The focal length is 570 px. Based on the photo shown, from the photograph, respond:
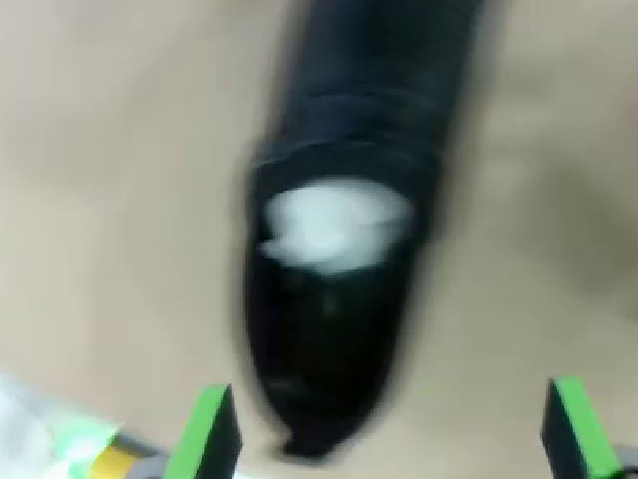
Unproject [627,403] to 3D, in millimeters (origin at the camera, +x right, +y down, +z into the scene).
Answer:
(172, 94, 282)

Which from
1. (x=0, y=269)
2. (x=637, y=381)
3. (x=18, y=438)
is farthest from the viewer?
(x=18, y=438)

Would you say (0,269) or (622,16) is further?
(0,269)

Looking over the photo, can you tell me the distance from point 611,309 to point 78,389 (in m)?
0.318

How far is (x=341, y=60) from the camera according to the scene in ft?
0.664

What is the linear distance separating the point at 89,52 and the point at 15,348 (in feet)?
0.636

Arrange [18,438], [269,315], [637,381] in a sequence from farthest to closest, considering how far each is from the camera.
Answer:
[18,438], [637,381], [269,315]

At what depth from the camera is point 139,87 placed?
286 millimetres

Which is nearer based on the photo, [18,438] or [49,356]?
[49,356]

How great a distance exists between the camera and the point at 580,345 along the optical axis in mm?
279

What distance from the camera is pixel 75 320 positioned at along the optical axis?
12.79 inches

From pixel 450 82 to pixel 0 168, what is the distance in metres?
0.266

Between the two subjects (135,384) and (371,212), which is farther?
(135,384)

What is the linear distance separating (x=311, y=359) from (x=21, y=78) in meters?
0.233

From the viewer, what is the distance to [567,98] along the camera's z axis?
251mm

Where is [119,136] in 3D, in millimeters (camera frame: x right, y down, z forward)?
(-108, -54, 294)

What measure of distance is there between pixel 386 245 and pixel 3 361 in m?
0.287

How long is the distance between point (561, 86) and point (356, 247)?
0.134 metres

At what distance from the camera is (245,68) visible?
0.900 feet

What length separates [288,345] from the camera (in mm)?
227

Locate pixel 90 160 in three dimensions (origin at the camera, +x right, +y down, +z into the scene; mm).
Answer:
(-127, -43, 300)

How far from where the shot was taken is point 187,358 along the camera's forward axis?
12.49 inches

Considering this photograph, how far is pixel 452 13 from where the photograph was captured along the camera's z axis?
209mm
